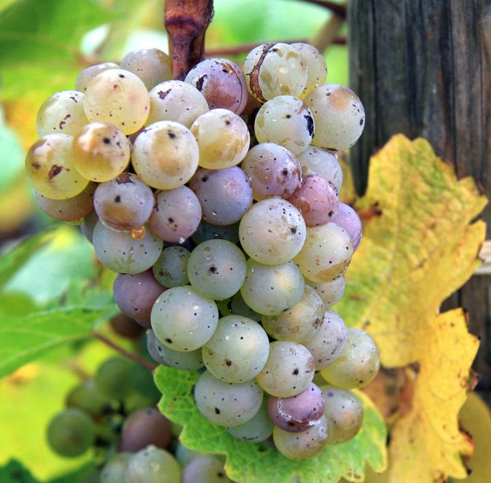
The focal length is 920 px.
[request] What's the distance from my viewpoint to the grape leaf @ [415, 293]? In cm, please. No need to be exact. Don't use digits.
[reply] Twenty-two centimetres
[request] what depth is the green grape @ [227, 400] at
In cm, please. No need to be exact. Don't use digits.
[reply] Eighteen centimetres
